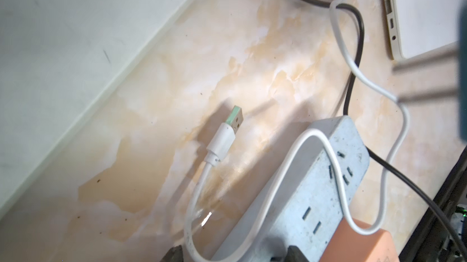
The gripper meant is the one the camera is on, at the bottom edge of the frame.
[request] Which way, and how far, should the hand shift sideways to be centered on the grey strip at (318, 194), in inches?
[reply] Roughly 2.0 in right for the grey strip at (318, 194).
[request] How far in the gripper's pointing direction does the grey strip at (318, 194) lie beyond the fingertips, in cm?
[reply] 2.3 cm along the approach axis.
